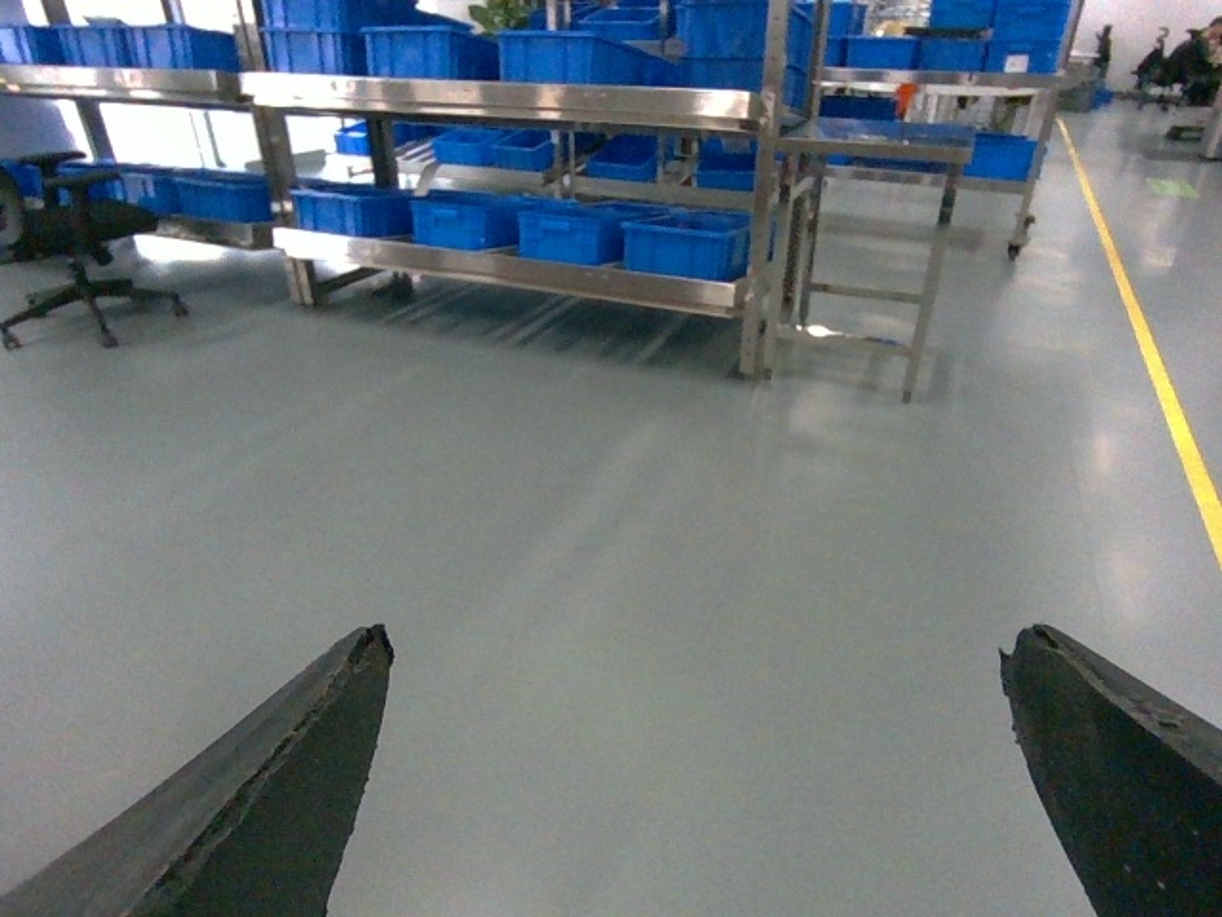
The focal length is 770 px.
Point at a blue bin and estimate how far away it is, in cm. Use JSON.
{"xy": [701, 247], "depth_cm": 235.3}
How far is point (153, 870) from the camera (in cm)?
6.1
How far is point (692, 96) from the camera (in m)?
2.123
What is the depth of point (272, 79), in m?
2.693
